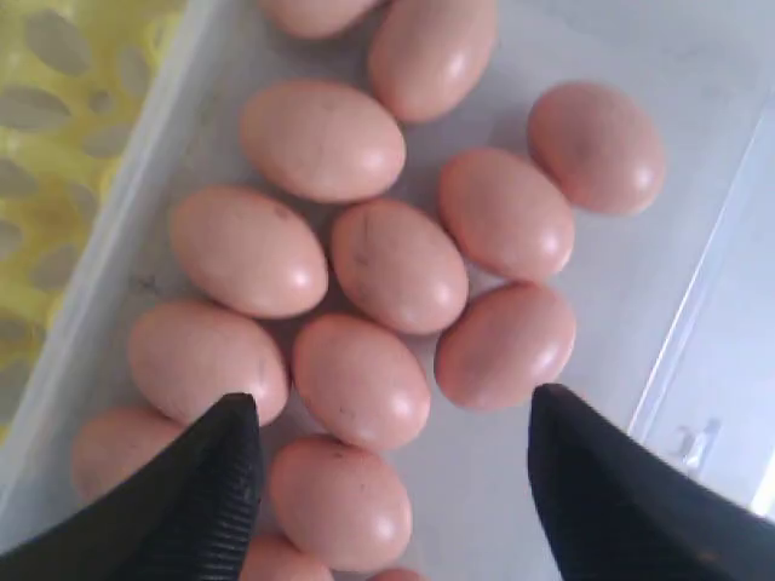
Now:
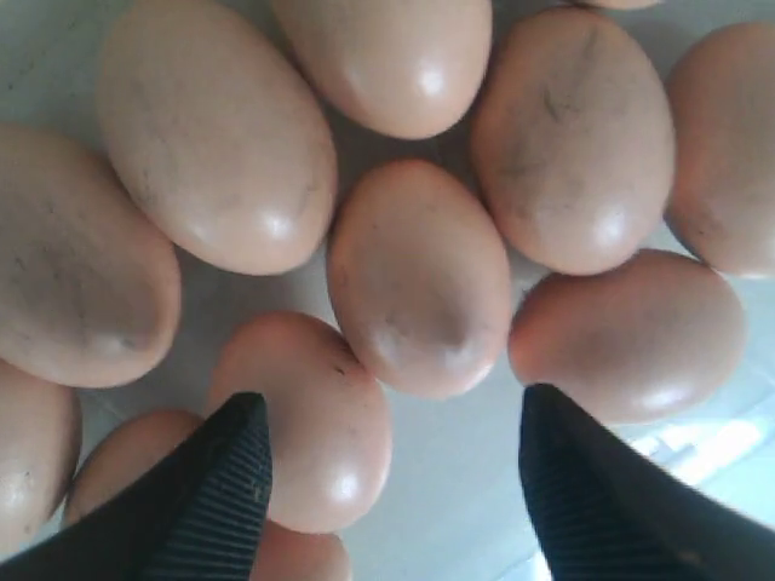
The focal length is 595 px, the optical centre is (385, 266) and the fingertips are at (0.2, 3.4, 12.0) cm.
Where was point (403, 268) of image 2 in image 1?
[334, 378]
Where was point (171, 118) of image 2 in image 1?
[173, 373]
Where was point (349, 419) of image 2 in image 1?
[358, 480]
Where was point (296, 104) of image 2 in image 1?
[233, 327]
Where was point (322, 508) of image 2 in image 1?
[372, 548]
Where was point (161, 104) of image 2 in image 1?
[166, 368]
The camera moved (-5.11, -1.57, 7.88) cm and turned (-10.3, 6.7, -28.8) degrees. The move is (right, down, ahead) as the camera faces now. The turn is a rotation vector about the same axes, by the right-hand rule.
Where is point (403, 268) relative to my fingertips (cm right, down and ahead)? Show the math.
In image 1: (334, 378)
Lens distortion: small
With the camera's turn undone = (334, 378) rotated by (10.3, -6.7, 28.8) degrees = (245, 219)
Shift in x = 245 - 403 = -158 px
Pixels from centre = 245 - 385 = -140 px
Depth = (focal length * move right - pixels from centre * move ahead) / shift = (595 * (-5.11) - (-140) * 7.88) / (-158) = (-3040.45 - (-1103.2)) / (-158) = -1937.25 / (-158) = 12.3 cm
Right of the camera = (x - centre x) * depth / focal length = (403 - 385) * 12.3 / 595 = 0.4 cm
Down from the camera = (y - centre y) * depth / focal length = (268 - 266) * 12.3 / 595 = 0.0 cm
Offset = (right, down, depth) - fingertips = (0.4, 0.0, 12.3) - (0.2, 3.4, 12.0) = (0.2, -3.4, 0.3) cm
Between the fingers? no
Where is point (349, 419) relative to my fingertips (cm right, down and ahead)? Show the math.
In image 1: (358, 480)
Lens distortion: small
With the camera's turn undone = (358, 480) rotated by (10.3, -6.7, 28.8) degrees = (221, 318)
Shift in x = 221 - 349 = -128 px
Pixels from centre = 221 - 385 = -164 px
Depth = (focal length * move right - pixels from centre * move ahead) / shift = (595 * (-5.11) - (-164) * 7.88) / (-128) = (-3040.45 - (-1292.32)) / (-128) = -1748.13 / (-128) = 13.7 cm
Right of the camera = (x - centre x) * depth / focal length = (349 - 385) * 13.7 / 595 = -0.8 cm
Down from the camera = (y - centre y) * depth / focal length = (419 - 266) * 13.7 / 595 = 3.5 cm
Offset = (right, down, depth) - fingertips = (-0.8, 3.5, 13.7) - (0.2, 3.4, 12.0) = (-1.0, 0.1, 1.7) cm
Between the fingers? no
